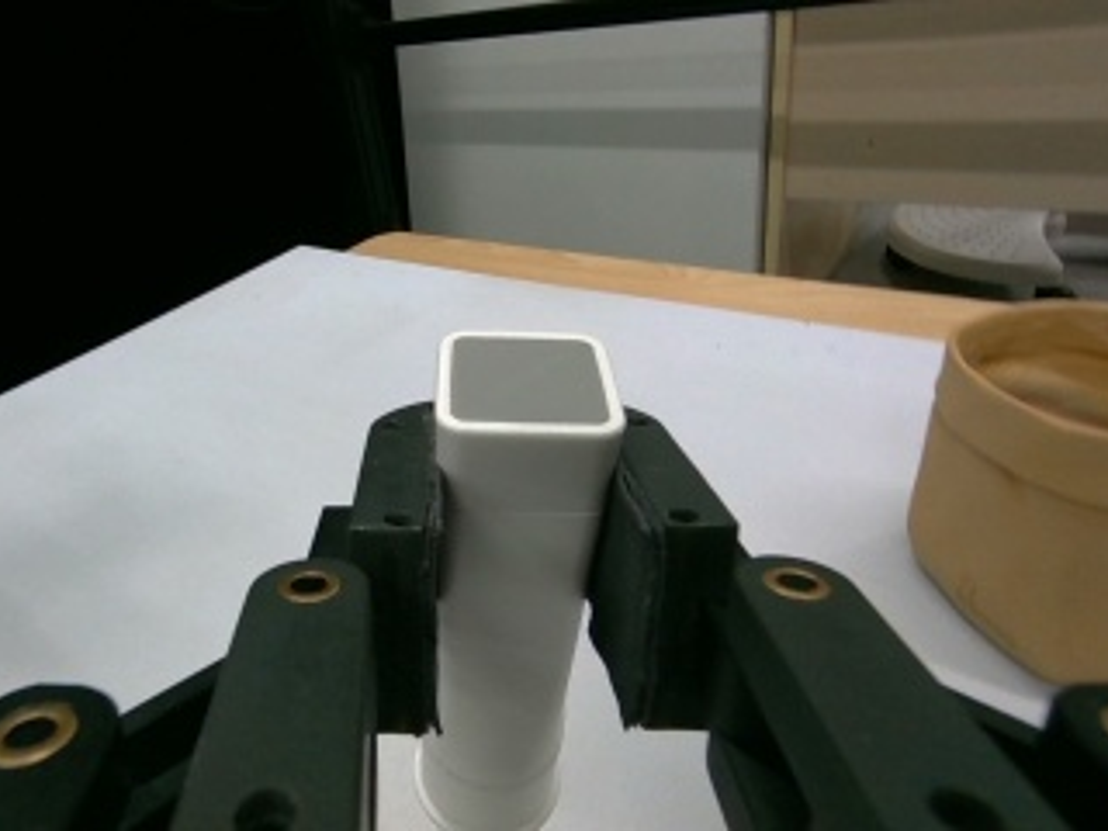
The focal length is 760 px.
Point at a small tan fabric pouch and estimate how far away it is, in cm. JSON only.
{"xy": [1043, 500], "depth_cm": 18.2}
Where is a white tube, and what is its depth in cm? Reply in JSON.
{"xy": [531, 413], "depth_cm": 8.2}
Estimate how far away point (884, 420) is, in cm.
30.8
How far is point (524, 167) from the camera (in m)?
1.660
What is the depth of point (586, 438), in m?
0.077
